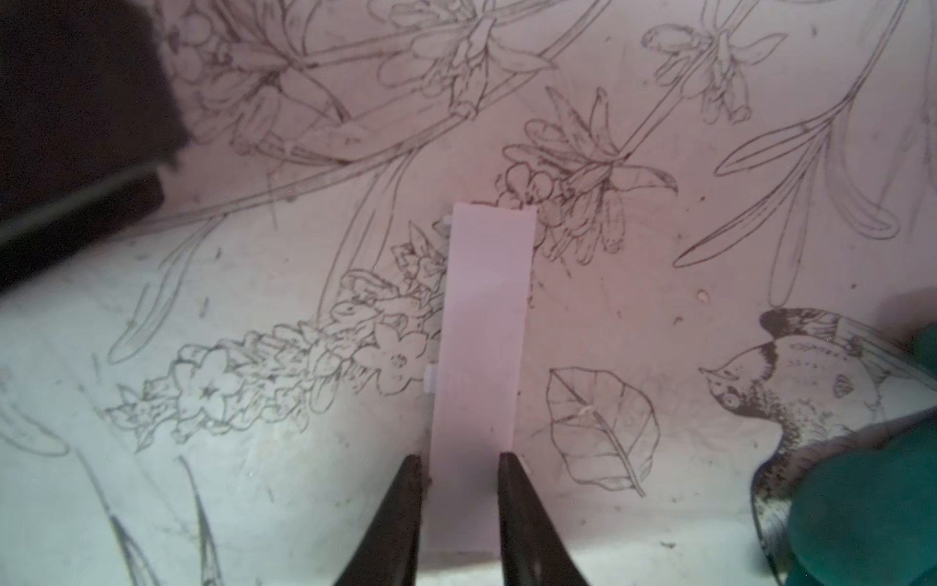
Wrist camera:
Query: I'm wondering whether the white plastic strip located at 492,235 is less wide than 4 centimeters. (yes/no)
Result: Yes
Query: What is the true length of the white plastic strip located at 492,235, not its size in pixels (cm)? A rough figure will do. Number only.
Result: 9
